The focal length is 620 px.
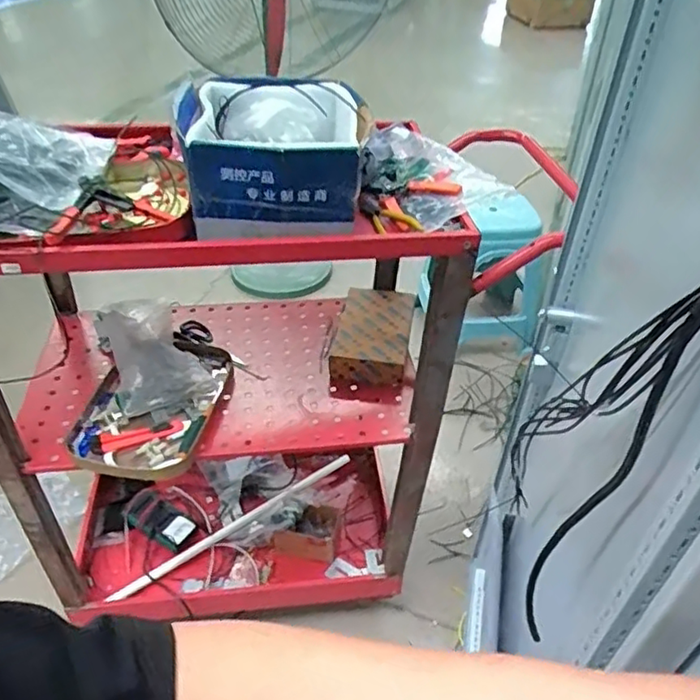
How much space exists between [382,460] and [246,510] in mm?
380

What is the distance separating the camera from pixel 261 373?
3.658 feet

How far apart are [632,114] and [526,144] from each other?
1.460 feet

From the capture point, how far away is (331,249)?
774 millimetres

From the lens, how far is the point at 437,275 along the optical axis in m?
0.842

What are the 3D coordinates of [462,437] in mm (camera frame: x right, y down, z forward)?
(321, 249, 1772)

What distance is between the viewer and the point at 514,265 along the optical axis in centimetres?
83.6

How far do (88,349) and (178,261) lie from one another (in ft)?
1.547

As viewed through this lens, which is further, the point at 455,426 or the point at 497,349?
the point at 497,349

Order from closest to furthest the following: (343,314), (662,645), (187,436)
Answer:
1. (662,645)
2. (187,436)
3. (343,314)

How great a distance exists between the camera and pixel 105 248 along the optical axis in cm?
72.5

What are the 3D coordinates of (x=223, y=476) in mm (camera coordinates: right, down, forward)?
(-291, 291, 1433)

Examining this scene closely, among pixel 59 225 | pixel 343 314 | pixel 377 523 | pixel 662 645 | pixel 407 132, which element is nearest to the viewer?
pixel 662 645

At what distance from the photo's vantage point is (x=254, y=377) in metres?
1.106

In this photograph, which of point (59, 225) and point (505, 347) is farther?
point (505, 347)

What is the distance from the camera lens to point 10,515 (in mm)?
1511

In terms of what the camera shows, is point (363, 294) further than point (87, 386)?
Yes

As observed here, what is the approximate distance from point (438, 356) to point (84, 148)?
0.589 m

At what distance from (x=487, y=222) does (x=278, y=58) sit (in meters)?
0.905

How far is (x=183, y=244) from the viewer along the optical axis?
28.63 inches

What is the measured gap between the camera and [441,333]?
893mm

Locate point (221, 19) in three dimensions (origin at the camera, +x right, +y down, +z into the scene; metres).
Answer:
(-0.429, -1.101, 2.071)

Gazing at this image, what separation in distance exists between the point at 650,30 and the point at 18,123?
2.512 ft
